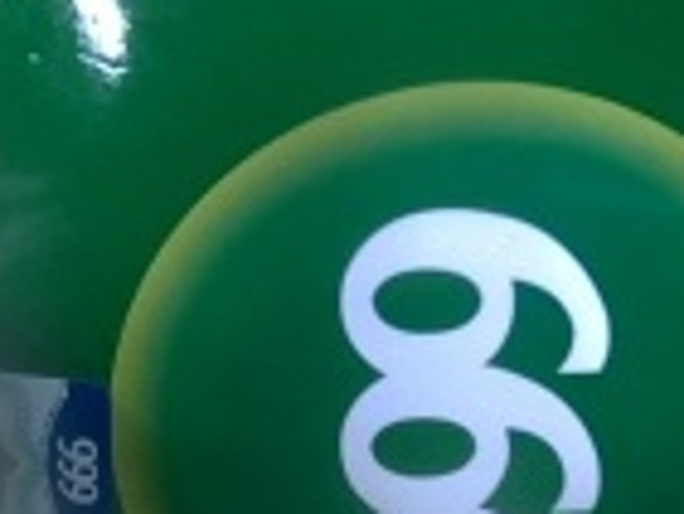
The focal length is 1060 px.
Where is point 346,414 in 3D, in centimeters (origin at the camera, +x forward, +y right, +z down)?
(8.0, 0.0, 1.2)

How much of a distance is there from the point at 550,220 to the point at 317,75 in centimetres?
2.0

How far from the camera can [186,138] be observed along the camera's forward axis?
0.075 metres

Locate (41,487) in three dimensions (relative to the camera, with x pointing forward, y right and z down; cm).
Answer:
(8.4, -2.4, 1.8)

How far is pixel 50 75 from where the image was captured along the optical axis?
0.075 meters

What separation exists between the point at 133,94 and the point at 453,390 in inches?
1.25

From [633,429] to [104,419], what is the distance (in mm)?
40

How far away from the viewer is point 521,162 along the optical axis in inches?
2.93

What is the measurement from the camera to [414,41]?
0.073 meters

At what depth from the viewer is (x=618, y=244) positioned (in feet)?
0.249

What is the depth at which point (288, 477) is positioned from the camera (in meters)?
0.081

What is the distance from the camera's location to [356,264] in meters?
0.077

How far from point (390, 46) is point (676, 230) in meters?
0.024

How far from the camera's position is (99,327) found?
0.080m

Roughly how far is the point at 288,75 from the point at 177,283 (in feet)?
0.057

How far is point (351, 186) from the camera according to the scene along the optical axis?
2.97 inches

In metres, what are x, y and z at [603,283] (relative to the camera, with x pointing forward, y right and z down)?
(0.077, 0.019, 0.002)
